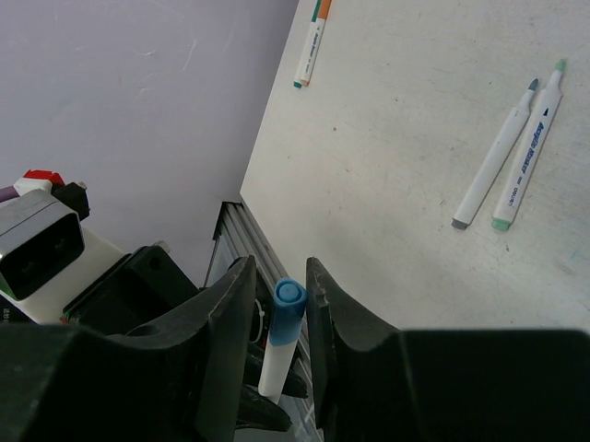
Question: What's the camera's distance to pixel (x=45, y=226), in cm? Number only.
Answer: 16.6

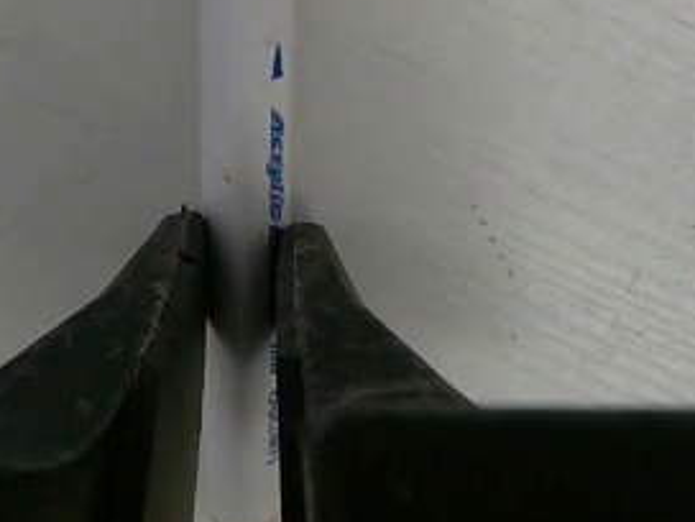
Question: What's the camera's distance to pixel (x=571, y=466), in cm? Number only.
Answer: 3.5

